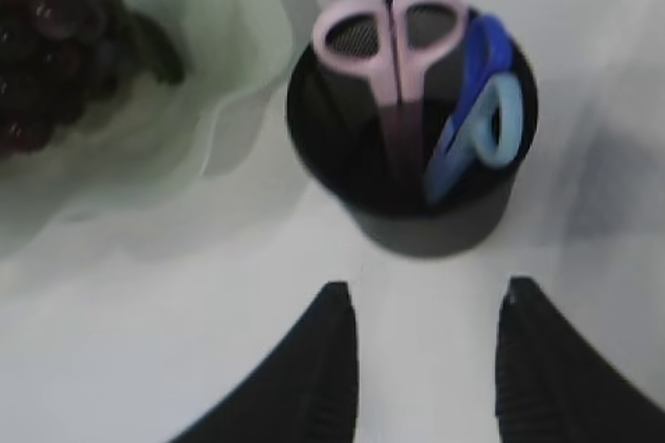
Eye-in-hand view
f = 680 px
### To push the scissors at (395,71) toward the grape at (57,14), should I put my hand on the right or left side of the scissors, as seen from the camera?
right

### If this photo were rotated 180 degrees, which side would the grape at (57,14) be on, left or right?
right

